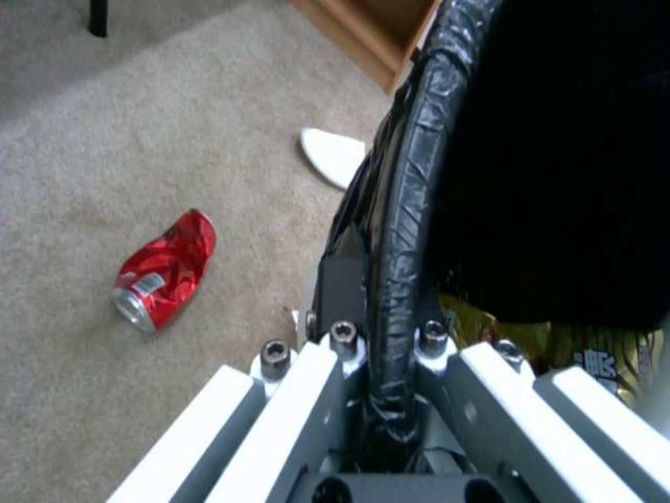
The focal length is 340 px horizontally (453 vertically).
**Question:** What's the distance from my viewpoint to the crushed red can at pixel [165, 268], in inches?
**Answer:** 15.4in

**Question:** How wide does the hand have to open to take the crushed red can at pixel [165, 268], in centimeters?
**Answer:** 7.9cm

